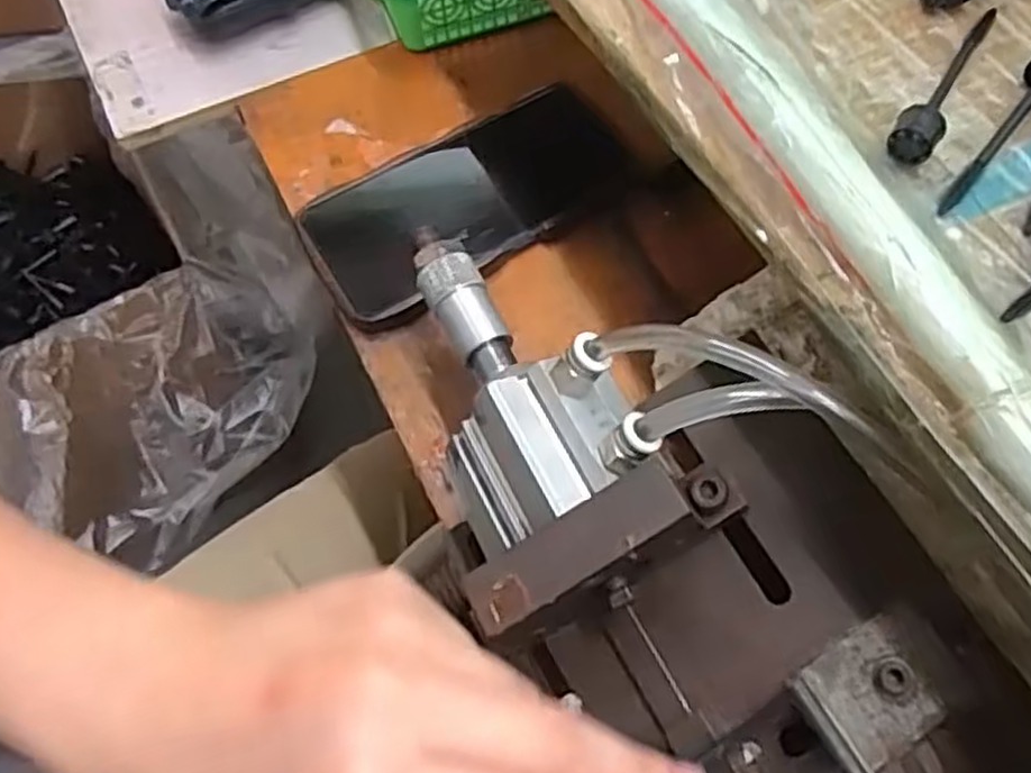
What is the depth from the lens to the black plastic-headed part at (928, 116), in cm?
29.3
